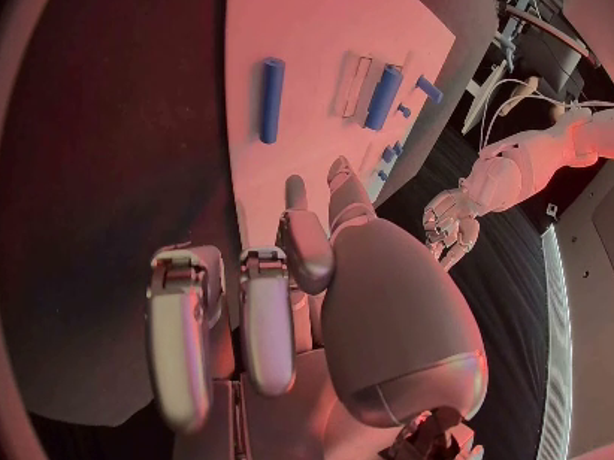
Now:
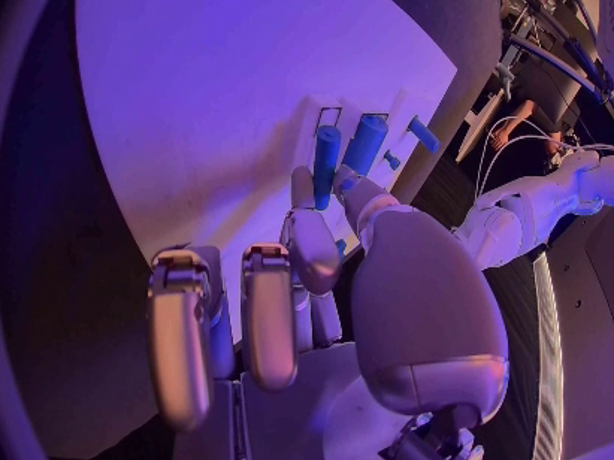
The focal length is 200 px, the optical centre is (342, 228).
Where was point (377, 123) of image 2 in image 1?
[395, 72]
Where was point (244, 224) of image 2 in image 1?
[299, 145]
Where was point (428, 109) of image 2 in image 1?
[433, 69]
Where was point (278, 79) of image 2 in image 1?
[334, 35]
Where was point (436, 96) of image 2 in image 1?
[439, 59]
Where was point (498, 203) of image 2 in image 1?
[499, 154]
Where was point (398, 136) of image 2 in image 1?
[408, 91]
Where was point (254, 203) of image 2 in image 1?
[308, 127]
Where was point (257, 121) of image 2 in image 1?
[319, 62]
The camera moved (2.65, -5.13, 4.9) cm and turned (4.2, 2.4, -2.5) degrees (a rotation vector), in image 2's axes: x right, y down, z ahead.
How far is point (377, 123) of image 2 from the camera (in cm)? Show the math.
Match in image 1: (395, 72)
Lens distortion: too large to triangulate
Depth by eye: about 14.1 cm
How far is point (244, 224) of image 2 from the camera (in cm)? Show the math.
Match in image 1: (299, 145)
Lens distortion: too large to triangulate
Depth by eye: about 14.1 cm
